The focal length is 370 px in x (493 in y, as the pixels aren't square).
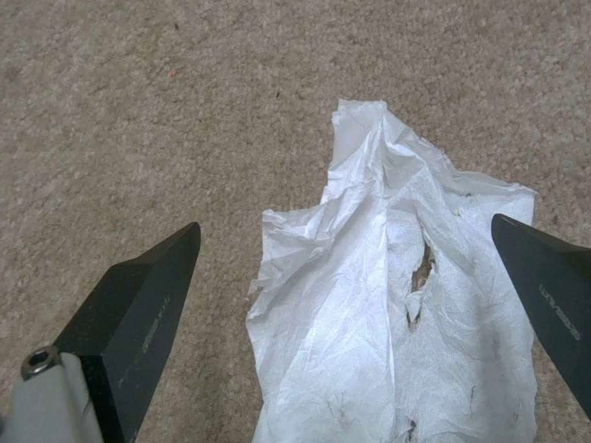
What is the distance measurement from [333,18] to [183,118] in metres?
0.09

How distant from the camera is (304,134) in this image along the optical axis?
183mm

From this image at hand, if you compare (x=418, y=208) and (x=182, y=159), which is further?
(x=182, y=159)

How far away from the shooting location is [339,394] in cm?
12.8

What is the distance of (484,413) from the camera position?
13.3 centimetres

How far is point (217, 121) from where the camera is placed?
0.627 ft

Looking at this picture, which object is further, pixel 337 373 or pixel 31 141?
pixel 31 141

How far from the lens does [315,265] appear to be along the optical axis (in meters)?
0.15

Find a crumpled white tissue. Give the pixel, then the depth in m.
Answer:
(391, 309), 0.138 m

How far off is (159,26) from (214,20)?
3.1 cm

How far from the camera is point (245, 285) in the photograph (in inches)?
6.64

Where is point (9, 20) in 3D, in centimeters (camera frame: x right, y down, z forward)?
(-16.8, -8.9, 22.5)

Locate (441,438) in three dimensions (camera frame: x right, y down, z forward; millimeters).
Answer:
(52, 58, 128)

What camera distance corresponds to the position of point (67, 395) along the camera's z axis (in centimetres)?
7.0

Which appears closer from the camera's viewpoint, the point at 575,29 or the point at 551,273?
the point at 551,273

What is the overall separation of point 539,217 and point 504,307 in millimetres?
46

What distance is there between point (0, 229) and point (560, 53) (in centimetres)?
28.9

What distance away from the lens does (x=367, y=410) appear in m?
0.13
